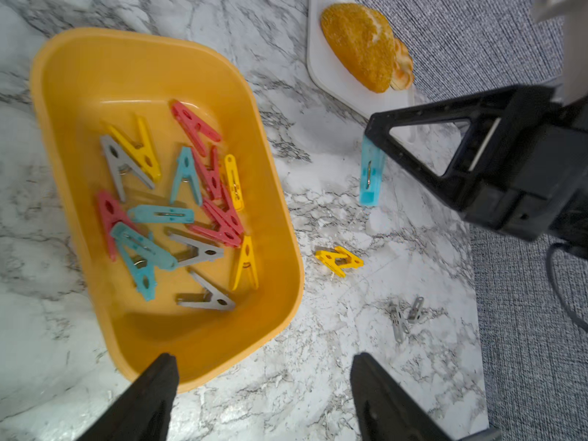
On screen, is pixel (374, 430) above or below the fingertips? Below
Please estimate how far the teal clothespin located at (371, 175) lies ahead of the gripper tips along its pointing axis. 5.4 in
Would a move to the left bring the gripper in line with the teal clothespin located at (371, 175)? Nope
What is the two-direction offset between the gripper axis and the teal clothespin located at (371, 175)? Right by 3.7 in / up by 1.2 in
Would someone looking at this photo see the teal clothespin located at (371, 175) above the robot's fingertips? Yep
